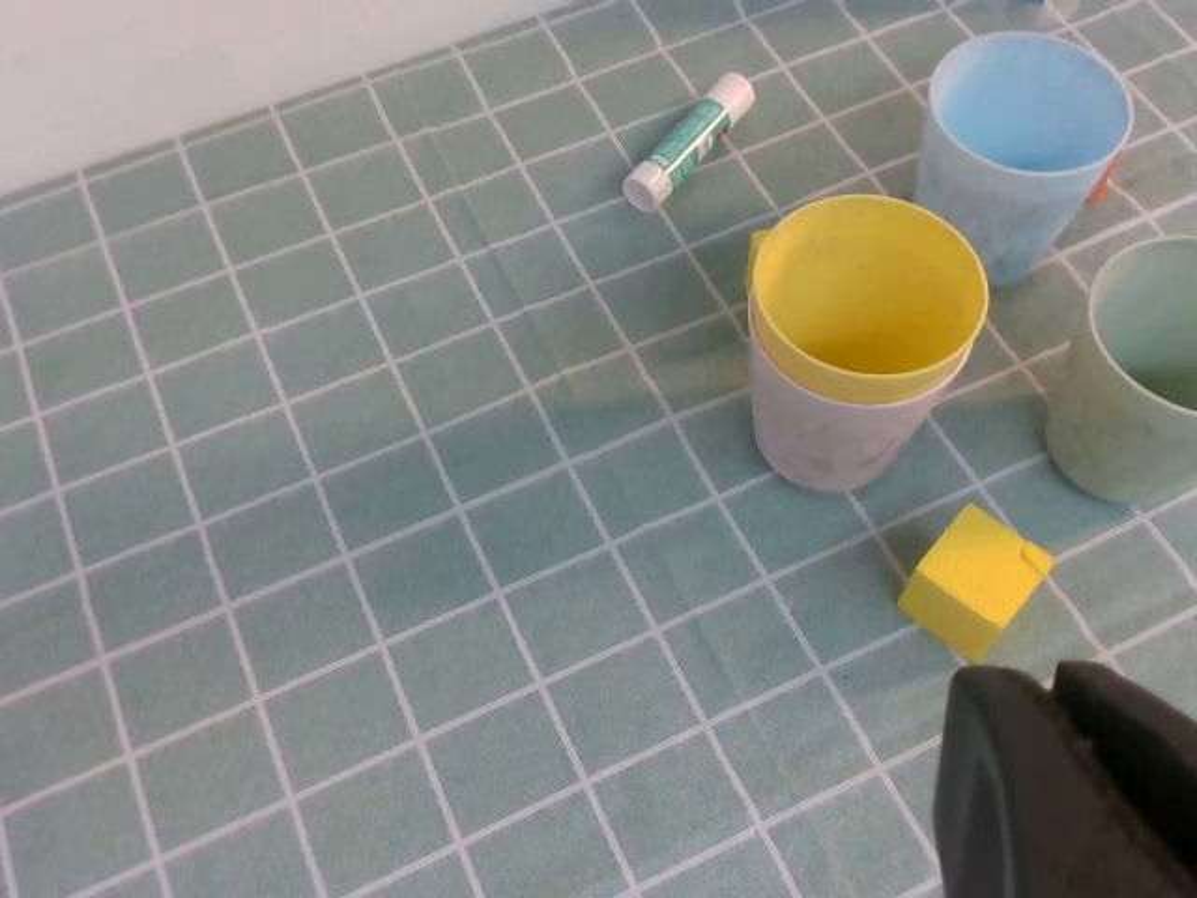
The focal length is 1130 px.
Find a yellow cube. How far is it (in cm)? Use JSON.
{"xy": [973, 580], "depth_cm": 39.5}
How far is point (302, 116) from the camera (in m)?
0.560
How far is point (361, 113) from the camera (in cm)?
56.0
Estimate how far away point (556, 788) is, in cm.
39.8
